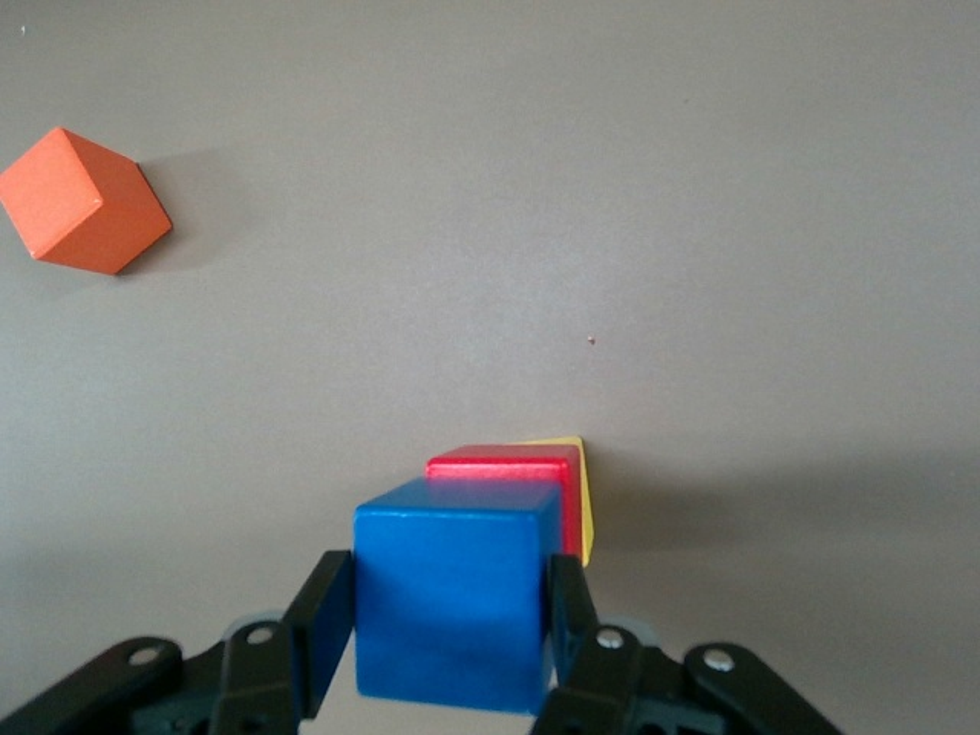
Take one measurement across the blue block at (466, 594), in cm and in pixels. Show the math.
Real size ≈ 4.7 cm
Edge pixels: (355, 592), (543, 597)
Apparent size = √((543 - 355)² + (597 - 592)²) = 188 px
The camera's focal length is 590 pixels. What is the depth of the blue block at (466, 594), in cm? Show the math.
Distance from the camera = focal length × real size / apparent size = 590 × 4.7 / 188 = 14.8 cm
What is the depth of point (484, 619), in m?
0.139
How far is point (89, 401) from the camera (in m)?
0.346
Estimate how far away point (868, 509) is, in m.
0.260
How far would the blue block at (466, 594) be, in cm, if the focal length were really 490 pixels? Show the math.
Distance from the camera = focal length × real size / apparent size = 490 × 4.7 / 188 = 12.2 cm
